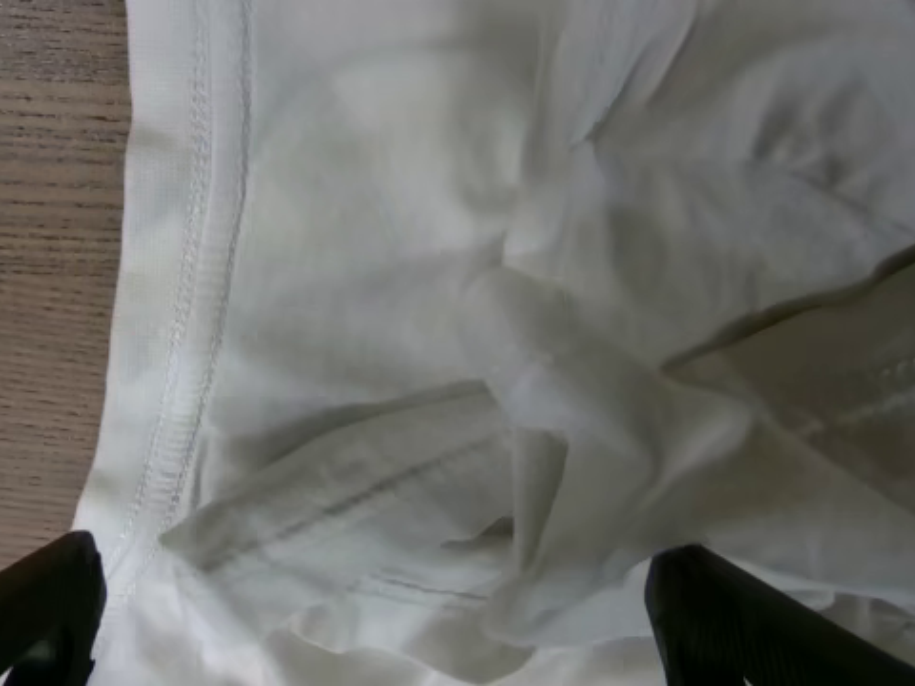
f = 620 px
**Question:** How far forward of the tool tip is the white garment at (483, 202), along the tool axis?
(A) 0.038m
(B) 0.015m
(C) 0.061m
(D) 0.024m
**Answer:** (A) 0.038m

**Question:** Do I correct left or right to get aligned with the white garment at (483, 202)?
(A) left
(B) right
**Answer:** (B) right

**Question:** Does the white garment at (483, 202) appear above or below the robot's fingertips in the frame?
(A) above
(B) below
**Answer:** (A) above

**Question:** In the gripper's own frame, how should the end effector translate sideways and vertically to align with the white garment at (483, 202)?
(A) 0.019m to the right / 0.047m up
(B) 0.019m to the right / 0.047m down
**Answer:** (A) 0.019m to the right / 0.047m up

